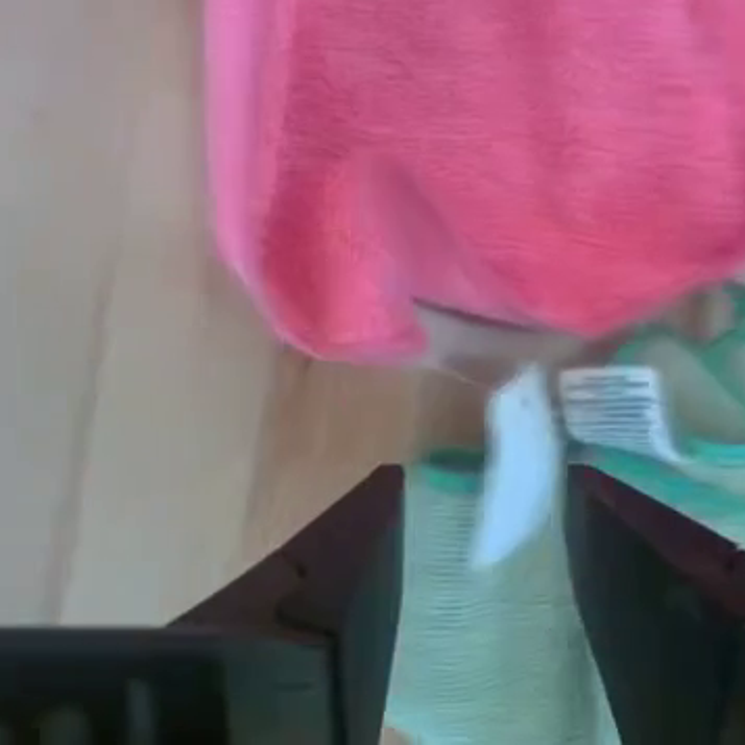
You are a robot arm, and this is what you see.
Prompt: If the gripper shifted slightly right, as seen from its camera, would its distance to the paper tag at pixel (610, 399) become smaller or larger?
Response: Smaller

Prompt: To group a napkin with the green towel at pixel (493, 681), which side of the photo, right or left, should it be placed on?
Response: Right

